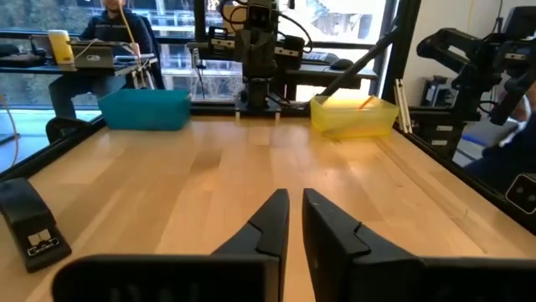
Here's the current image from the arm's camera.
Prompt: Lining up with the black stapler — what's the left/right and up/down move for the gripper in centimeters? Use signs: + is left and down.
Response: [+24.8, +12.2]

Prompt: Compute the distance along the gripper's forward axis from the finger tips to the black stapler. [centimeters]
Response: 13.1

